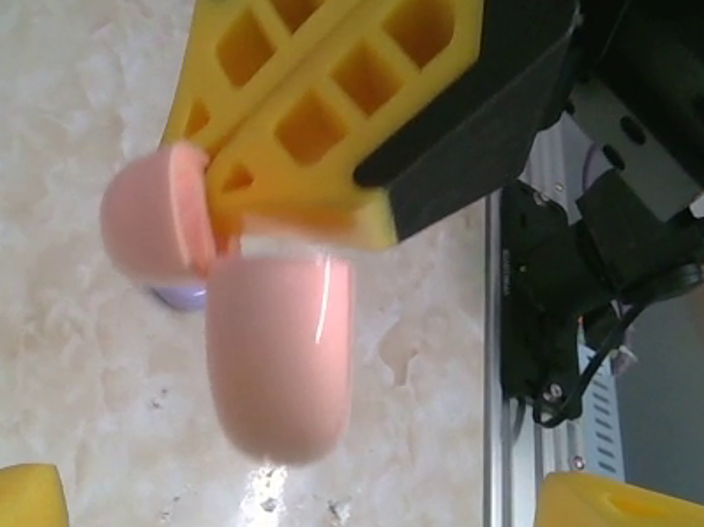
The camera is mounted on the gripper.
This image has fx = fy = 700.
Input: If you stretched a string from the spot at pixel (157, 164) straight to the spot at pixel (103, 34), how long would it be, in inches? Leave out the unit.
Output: 14.5
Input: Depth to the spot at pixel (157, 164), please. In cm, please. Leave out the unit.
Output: 9.9
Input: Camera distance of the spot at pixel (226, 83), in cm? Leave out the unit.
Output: 11.5
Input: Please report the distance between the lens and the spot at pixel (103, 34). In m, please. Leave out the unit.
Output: 0.418
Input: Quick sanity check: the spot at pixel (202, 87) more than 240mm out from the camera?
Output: no
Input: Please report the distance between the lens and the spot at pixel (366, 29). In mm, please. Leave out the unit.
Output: 105
